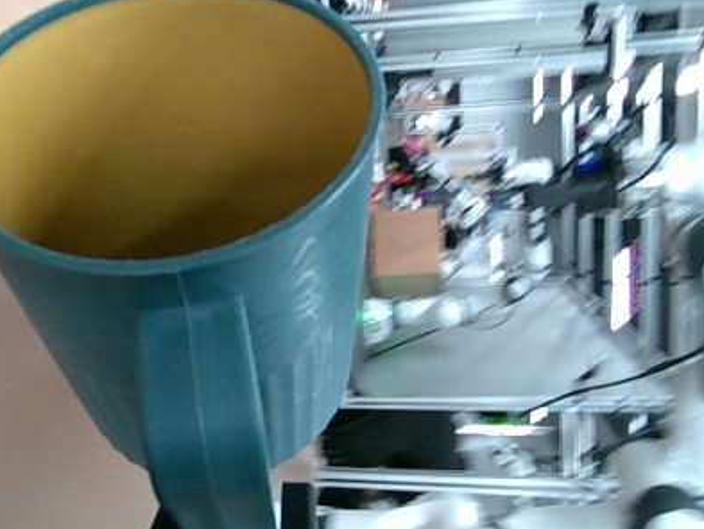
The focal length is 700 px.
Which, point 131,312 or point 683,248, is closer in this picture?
point 131,312

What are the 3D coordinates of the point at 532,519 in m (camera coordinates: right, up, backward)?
(0.281, -0.399, -1.121)

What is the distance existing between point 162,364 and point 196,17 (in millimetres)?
82

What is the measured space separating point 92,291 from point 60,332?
0.019 meters

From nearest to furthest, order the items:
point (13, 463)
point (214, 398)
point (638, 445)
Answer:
point (214, 398), point (13, 463), point (638, 445)

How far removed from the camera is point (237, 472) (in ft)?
0.354

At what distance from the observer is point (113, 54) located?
0.485 ft

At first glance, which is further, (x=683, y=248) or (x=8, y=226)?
(x=683, y=248)

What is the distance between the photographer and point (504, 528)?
44.40 inches

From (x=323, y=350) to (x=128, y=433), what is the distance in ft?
0.143

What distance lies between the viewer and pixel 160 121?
0.536ft

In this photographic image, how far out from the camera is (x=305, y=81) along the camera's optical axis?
14.9 centimetres

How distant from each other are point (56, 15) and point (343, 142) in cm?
6.6

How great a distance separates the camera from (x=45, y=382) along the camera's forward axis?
0.584 meters

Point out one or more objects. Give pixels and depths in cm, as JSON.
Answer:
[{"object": "cup", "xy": [174, 216], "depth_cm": 18.0}]

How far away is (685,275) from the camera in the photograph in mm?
925

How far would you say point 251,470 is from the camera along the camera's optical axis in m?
0.109

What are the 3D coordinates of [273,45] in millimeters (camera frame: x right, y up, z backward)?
(-17, 47, -147)
